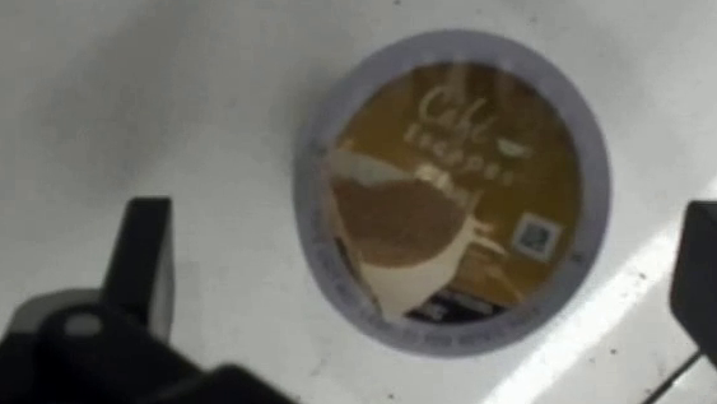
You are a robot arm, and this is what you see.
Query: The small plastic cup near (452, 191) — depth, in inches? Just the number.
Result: 6.0
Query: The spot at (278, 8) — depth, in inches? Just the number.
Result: 7.2
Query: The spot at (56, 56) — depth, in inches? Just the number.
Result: 6.8
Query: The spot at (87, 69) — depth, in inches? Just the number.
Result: 6.9
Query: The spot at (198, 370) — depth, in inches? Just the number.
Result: 4.0
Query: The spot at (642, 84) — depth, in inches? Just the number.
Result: 7.9
